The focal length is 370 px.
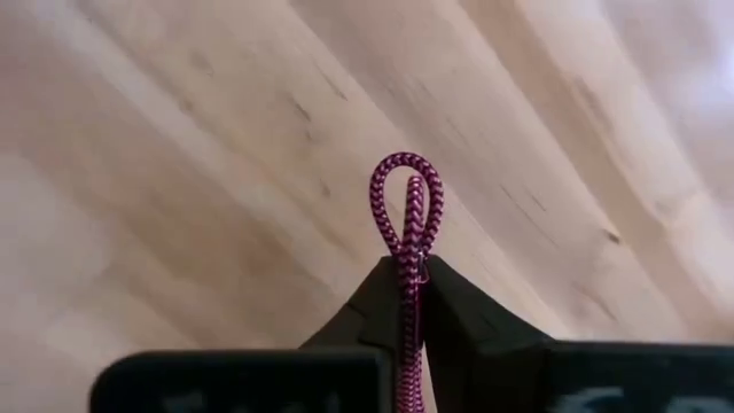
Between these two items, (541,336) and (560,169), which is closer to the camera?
(541,336)

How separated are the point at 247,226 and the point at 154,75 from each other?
0.052 metres

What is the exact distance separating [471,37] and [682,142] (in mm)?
105

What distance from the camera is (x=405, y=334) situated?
0.084 meters

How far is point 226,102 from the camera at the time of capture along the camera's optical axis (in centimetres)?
11.2

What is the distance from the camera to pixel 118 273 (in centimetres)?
11.6

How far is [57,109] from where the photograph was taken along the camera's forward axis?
103 millimetres

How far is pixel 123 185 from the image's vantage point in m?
0.111

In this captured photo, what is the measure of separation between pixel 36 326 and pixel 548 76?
7.47 inches

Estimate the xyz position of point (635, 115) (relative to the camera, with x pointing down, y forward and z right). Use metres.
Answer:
(-0.035, 0.144, 0.103)

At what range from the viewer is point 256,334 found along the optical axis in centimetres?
13.1

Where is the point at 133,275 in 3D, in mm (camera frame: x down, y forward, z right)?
(23, 117, -77)

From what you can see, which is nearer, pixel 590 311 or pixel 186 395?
pixel 186 395

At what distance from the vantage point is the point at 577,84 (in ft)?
0.445

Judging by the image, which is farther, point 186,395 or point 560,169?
point 560,169

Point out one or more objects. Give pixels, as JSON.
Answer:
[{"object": "pink-and-black cable", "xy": [407, 212]}]

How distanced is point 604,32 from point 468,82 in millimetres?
56

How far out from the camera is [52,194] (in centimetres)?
10.7
